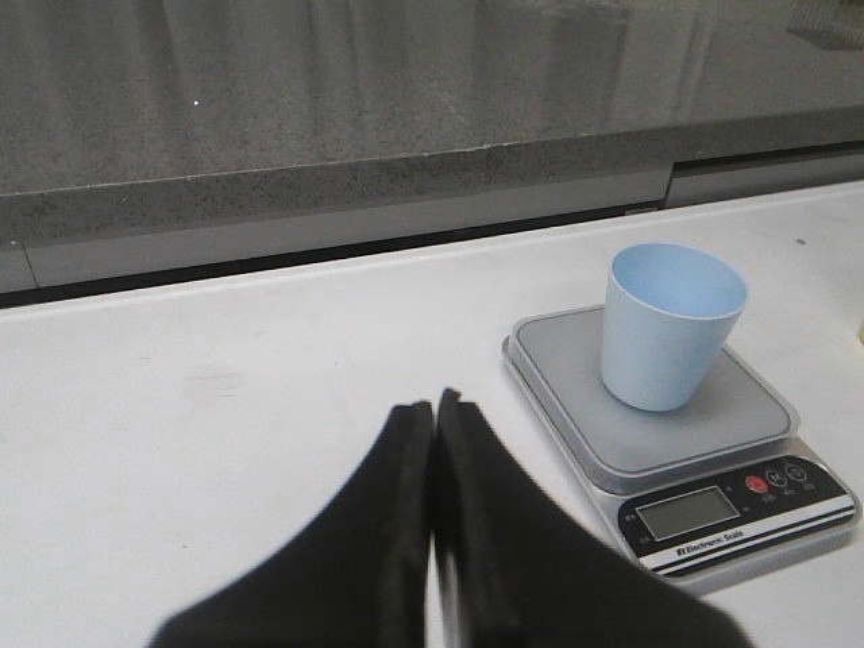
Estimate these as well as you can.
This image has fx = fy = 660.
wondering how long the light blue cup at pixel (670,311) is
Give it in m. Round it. 0.10 m
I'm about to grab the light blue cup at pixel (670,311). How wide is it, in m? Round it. 0.07 m
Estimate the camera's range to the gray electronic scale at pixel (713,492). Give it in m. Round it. 0.38 m
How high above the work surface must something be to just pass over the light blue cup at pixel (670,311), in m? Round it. 0.12 m
